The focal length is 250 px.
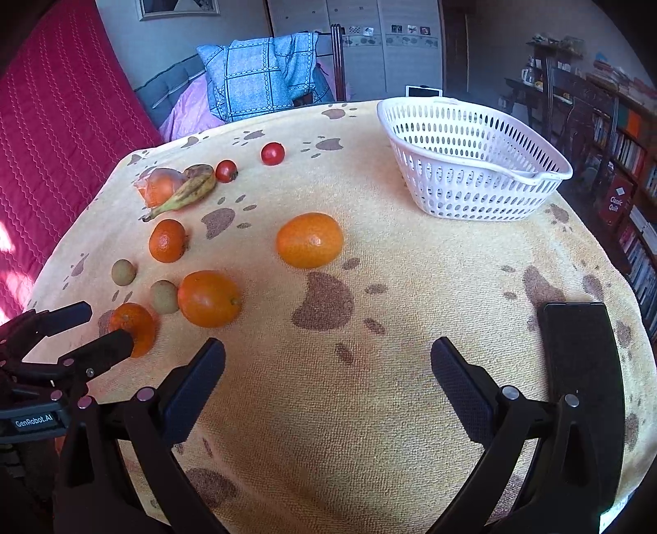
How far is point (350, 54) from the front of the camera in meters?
2.53

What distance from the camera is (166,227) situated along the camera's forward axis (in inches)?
7.50

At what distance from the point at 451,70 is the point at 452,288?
516.3 centimetres

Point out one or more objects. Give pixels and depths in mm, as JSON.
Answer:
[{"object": "cloth", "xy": [410, 328], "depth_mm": 141}, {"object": "basket", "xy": [472, 173], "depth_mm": 130}]

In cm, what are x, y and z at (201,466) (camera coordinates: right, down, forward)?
(-7.1, 11.2, 9.8)

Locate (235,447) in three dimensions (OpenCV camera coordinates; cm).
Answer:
(-4.9, 9.8, 10.7)

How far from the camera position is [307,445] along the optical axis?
0.349 feet

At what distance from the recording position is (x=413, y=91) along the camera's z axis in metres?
1.12

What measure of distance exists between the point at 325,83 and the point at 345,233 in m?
0.85

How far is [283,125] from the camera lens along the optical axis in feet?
1.28

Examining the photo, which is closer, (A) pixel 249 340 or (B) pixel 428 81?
(A) pixel 249 340

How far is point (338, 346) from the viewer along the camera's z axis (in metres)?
0.14

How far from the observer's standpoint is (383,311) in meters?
0.15

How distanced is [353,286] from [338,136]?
0.26 meters

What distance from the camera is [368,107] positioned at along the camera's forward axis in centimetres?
39.7

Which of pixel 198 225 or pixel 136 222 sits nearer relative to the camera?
pixel 198 225

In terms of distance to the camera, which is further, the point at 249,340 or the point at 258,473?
the point at 249,340

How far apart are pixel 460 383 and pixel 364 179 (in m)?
0.22
